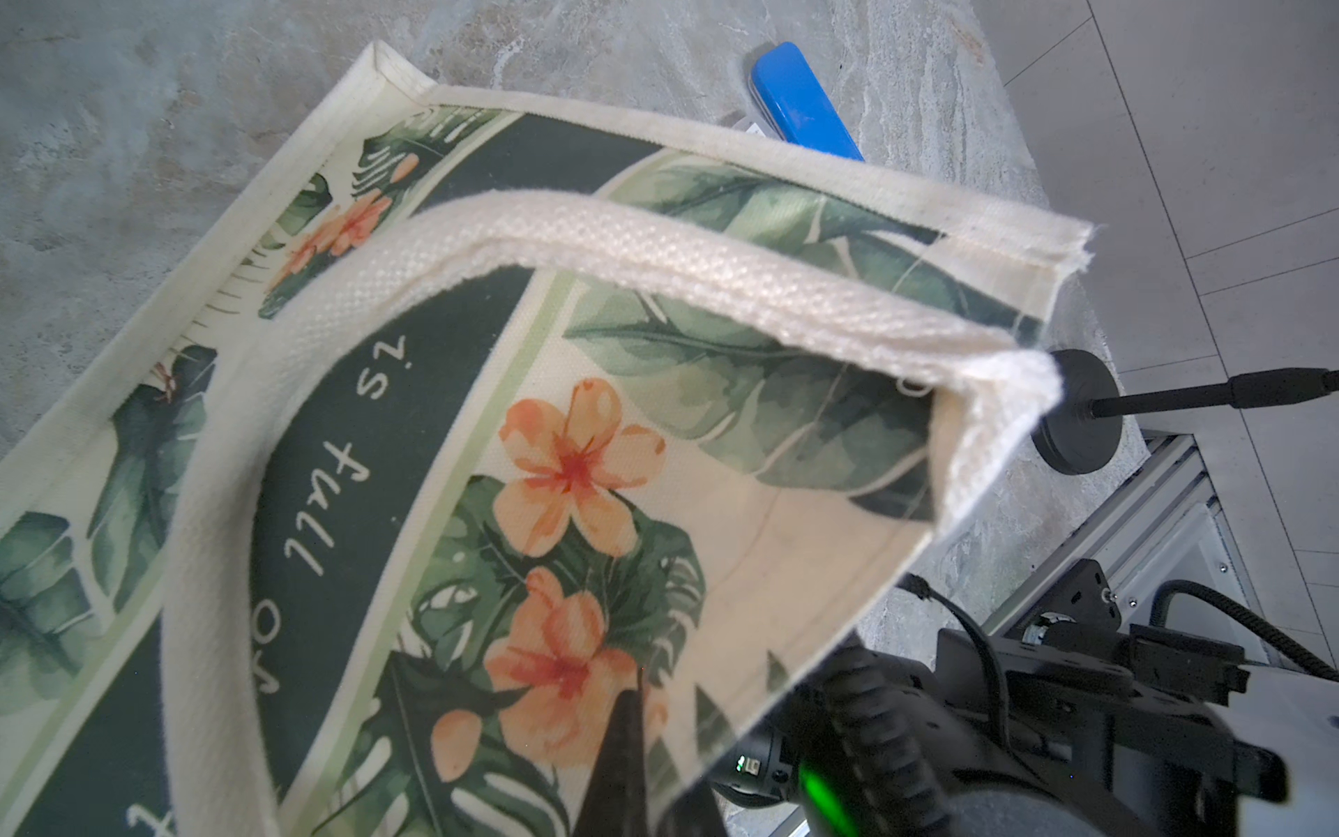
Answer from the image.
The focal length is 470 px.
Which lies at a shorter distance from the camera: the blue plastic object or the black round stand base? blue plastic object
